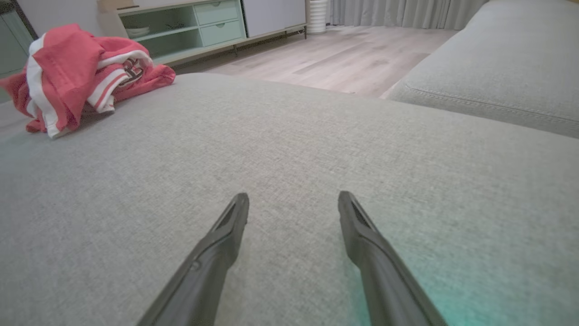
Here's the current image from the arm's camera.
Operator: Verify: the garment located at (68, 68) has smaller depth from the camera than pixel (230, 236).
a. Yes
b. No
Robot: b. No
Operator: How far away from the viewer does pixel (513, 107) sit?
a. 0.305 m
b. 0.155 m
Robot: a. 0.305 m
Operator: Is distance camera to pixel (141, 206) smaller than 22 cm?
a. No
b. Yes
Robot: b. Yes
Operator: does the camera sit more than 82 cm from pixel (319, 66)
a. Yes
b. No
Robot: a. Yes
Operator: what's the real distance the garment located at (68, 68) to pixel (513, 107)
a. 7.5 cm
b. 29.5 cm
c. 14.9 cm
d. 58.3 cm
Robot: d. 58.3 cm
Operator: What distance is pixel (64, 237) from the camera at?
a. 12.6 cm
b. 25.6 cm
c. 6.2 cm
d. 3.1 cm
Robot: a. 12.6 cm
